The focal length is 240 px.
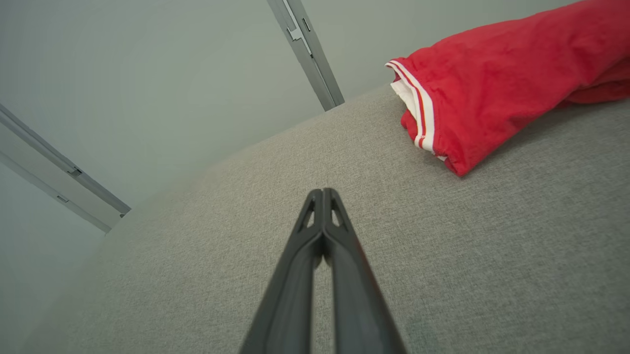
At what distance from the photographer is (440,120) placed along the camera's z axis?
21.6cm

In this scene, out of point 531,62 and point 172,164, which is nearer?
point 531,62

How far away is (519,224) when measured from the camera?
0.158m

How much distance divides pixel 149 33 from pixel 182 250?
22.48 inches

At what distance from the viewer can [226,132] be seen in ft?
2.461

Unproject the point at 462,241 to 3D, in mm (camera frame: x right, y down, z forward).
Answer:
(103, 46, 167)

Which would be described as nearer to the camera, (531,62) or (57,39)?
(531,62)

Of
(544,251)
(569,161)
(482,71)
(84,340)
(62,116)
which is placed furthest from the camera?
(62,116)

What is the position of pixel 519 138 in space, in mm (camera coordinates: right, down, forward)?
(173, -31, 201)

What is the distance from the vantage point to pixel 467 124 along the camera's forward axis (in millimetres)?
198

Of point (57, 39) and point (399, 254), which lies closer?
point (399, 254)

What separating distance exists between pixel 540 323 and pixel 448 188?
0.102 meters

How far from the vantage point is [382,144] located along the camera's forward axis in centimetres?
27.5

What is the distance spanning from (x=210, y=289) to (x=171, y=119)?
2.088 feet

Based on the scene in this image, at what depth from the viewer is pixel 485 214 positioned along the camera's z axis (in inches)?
6.80

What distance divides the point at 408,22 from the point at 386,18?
0.056 metres

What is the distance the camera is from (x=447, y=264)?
163mm

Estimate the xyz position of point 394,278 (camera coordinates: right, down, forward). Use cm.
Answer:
(5.7, 7.4, 17.3)

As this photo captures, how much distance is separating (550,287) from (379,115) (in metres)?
0.249

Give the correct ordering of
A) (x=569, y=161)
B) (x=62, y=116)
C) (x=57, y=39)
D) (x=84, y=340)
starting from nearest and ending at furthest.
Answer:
(x=569, y=161), (x=84, y=340), (x=57, y=39), (x=62, y=116)

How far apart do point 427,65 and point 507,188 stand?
0.158m

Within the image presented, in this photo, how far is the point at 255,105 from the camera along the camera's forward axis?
703 mm

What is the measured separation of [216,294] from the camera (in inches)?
9.35
